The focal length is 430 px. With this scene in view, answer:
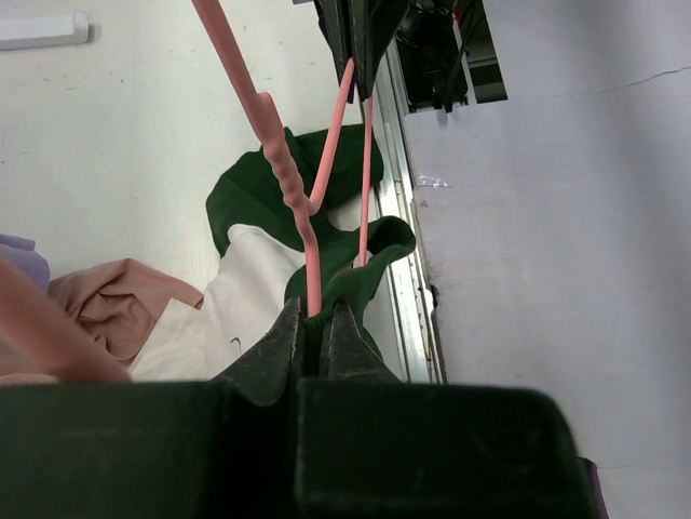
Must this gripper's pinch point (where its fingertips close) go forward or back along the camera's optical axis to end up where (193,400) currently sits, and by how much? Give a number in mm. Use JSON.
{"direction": "back", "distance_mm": 114}

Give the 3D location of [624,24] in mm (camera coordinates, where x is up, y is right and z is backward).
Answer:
(283, 340, -496)

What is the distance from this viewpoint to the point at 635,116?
472mm

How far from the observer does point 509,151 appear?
47.5 centimetres

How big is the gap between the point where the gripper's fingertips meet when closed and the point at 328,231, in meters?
0.315

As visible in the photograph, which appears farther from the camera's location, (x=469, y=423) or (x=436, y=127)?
(x=436, y=127)

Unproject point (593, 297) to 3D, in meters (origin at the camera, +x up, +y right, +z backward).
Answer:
(-0.035, 0.264, -0.434)

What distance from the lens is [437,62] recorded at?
1.639 ft

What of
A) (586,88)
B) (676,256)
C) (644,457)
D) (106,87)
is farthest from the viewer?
(106,87)

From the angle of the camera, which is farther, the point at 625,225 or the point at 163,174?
the point at 163,174

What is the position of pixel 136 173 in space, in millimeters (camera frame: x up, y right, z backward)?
(110, -246, -517)

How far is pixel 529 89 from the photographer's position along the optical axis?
1.612ft

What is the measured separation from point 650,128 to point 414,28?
0.287 meters

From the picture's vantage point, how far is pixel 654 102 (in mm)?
473

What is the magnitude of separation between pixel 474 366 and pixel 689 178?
31.0cm

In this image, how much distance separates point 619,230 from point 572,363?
0.151 m

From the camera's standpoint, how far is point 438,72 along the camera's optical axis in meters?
0.497

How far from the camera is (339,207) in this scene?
482mm

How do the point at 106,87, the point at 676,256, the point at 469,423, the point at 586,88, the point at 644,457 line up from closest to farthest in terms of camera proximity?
the point at 469,423
the point at 644,457
the point at 676,256
the point at 586,88
the point at 106,87

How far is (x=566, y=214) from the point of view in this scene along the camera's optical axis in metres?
0.455

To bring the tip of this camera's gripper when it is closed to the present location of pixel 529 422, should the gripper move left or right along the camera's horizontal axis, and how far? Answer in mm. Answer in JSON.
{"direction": "right", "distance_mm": 20}

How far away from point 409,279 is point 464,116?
0.664 feet

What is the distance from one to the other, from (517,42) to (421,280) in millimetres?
315

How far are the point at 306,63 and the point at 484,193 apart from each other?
0.886ft

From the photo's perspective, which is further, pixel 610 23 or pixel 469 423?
pixel 610 23

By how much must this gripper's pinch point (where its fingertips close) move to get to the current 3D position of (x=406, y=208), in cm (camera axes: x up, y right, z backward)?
(7.9, 8.3, -32.7)

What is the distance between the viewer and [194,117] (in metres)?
0.525
